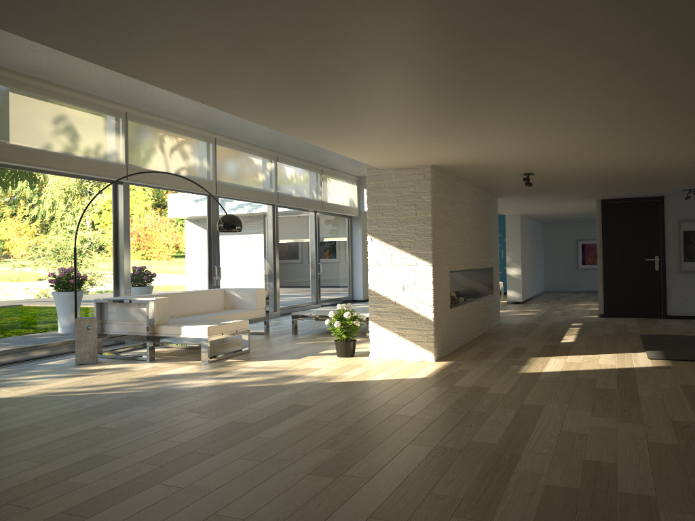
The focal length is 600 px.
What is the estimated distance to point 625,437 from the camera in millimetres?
3373

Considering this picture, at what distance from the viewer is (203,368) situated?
581cm

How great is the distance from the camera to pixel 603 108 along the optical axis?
3804mm

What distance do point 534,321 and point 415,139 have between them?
225 inches

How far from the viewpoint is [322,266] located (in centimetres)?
1332

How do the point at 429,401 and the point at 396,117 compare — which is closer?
the point at 396,117

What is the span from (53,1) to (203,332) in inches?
173

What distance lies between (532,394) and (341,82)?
2737 mm

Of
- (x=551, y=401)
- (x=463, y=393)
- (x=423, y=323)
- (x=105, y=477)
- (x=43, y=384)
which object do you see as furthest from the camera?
(x=423, y=323)

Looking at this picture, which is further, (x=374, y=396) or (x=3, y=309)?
(x=3, y=309)

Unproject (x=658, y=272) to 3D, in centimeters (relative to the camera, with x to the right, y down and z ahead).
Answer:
(497, 31, 962)

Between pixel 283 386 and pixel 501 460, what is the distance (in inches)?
90.5

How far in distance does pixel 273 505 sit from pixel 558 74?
247 centimetres

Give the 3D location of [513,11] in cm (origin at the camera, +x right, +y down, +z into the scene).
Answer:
(63, -92, 229)

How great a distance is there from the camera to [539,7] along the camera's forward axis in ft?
7.39

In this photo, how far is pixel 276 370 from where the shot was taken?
5.64 m

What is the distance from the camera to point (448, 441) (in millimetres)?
3360

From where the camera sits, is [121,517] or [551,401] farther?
[551,401]

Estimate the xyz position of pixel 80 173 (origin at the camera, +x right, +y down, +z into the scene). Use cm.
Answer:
(-311, -92, 700)

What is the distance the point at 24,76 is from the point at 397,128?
4.39 metres

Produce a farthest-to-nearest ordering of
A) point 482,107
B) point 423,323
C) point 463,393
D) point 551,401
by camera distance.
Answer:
1. point 423,323
2. point 463,393
3. point 551,401
4. point 482,107

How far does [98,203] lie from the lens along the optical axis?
745cm

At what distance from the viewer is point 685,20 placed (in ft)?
7.89
